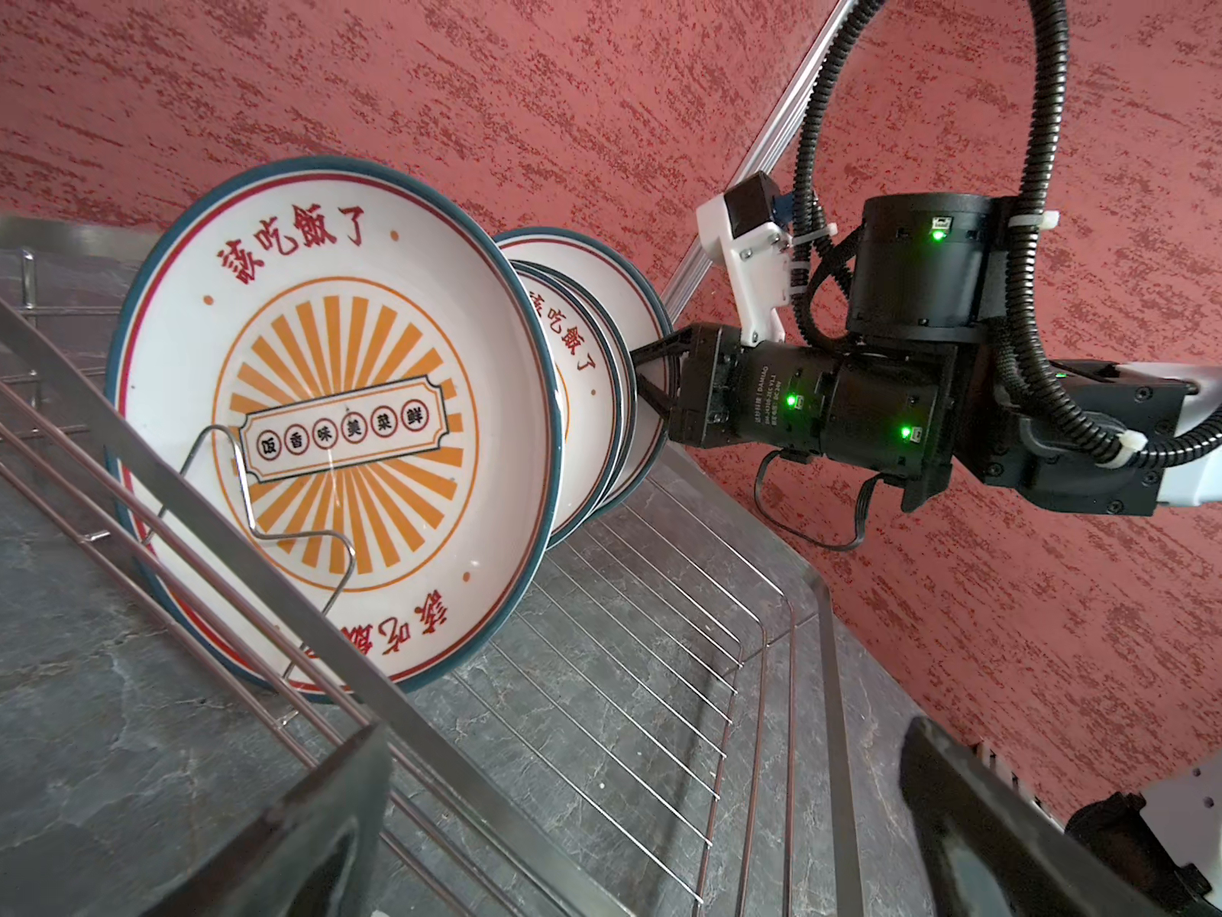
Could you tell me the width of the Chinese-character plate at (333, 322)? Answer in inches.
~7.7 inches.
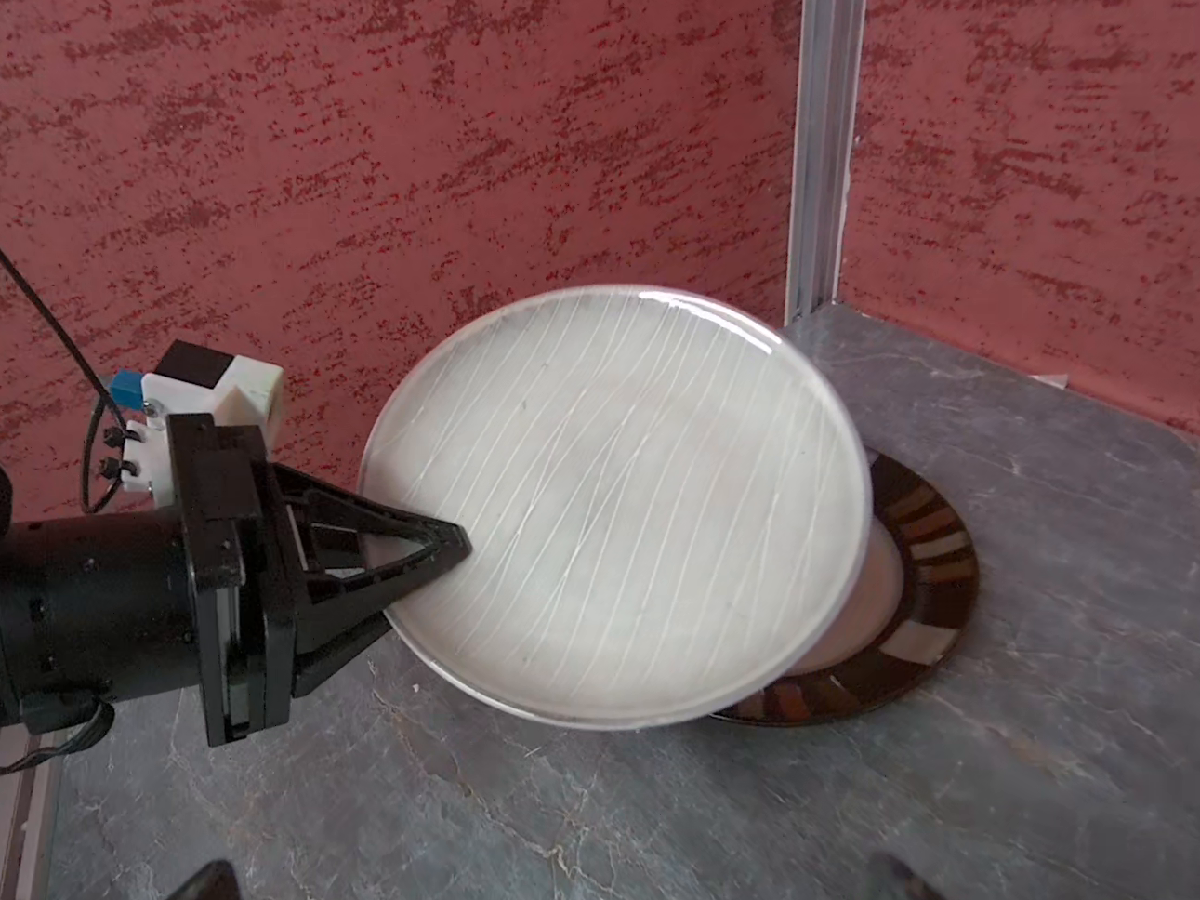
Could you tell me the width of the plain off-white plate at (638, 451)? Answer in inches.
~6.1 inches.
